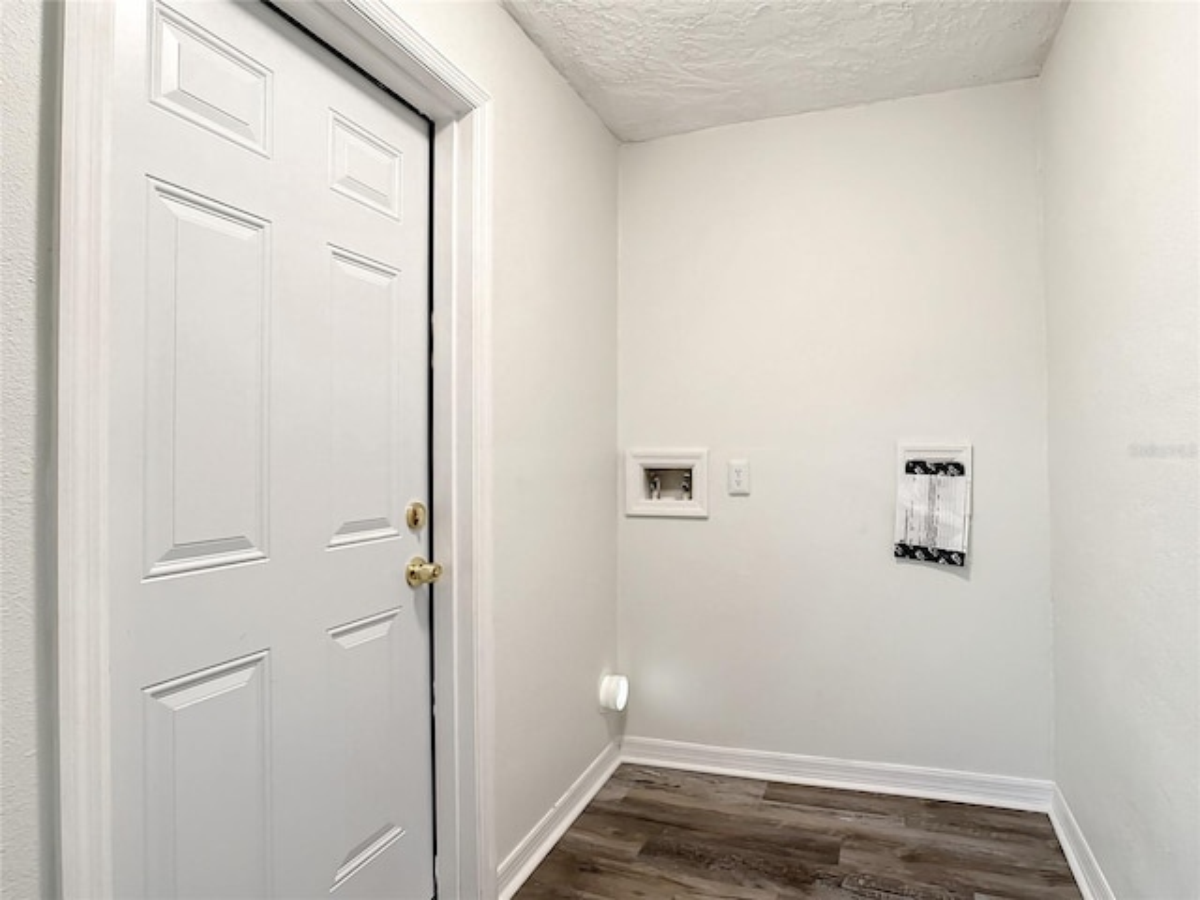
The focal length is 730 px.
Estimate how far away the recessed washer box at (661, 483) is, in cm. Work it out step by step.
Endpoints: (624, 483), (707, 483)
Real size ≈ 32.0 cm
Apparent size = 707 − 624 = 83 px
Depth = focal length × real size ÷ apparent size = 730 × 32.0 ÷ 83 = 281.4 cm
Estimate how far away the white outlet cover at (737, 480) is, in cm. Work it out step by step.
Endpoints: (739, 459), (739, 497)
Real size ≈ 13.9 cm
Apparent size = 497 − 459 = 38 px
Depth = focal length × real size ÷ apparent size = 730 × 13.9 ÷ 38 = 267.0 cm
